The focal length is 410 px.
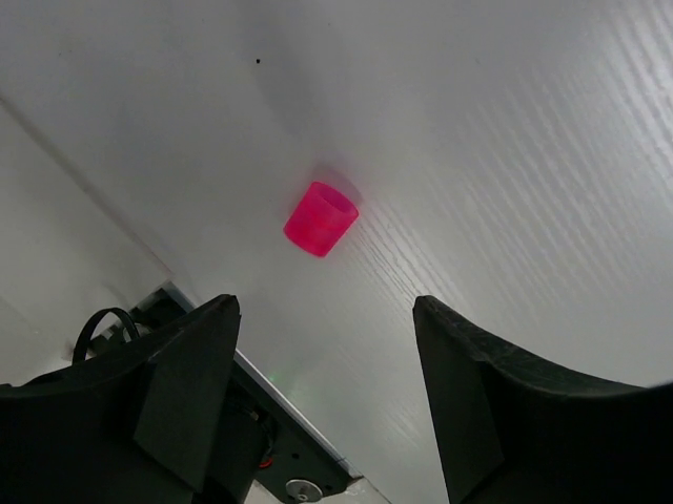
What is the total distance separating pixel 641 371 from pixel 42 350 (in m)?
0.399

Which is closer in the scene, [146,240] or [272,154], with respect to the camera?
[272,154]

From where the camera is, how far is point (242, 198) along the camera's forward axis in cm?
21.4

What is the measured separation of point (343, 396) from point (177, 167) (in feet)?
0.568

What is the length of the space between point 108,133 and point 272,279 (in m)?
0.115

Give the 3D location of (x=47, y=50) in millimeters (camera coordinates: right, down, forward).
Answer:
(-141, -100, 197)

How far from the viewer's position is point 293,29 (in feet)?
0.555

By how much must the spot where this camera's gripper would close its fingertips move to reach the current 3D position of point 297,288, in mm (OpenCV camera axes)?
(-18, 1, 85)

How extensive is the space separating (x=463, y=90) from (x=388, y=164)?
4.4 cm

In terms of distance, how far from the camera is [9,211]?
249mm

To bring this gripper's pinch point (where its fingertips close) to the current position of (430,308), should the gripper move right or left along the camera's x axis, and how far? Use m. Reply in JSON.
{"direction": "right", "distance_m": 0.034}

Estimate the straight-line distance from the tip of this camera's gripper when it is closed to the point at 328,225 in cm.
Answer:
5.6

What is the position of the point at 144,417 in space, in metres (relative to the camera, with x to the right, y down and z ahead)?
(-0.039, 0.032, 0.082)

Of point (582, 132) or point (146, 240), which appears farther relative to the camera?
point (146, 240)

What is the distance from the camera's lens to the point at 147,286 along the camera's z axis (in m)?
0.256

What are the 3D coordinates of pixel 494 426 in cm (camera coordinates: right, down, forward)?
(2.8, 3.0, 7.3)

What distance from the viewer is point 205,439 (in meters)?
0.116

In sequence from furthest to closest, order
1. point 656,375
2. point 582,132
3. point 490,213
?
point 656,375 > point 490,213 > point 582,132

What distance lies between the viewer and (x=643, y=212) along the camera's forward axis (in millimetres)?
175

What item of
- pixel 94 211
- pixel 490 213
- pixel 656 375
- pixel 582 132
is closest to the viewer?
pixel 582 132

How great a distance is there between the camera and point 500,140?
6.82 inches

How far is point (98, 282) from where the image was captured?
10.38 inches

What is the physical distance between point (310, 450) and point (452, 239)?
0.650 feet

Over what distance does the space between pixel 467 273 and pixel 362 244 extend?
5.5 centimetres

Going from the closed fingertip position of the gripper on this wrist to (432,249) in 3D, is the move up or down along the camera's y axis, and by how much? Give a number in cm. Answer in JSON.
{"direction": "up", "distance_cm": 2.1}

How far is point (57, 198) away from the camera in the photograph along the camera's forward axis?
237mm
